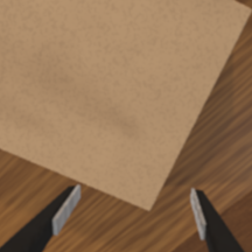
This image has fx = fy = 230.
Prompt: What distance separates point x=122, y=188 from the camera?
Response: 204 mm.

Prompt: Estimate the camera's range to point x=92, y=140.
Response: 198 mm.

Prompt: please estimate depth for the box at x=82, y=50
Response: 183 mm.

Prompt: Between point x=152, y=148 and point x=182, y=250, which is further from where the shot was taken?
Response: Point x=182, y=250.

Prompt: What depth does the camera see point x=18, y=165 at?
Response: 266 mm.

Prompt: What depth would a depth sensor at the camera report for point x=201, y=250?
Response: 1324 mm.

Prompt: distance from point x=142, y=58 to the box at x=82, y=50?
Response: 47 mm.

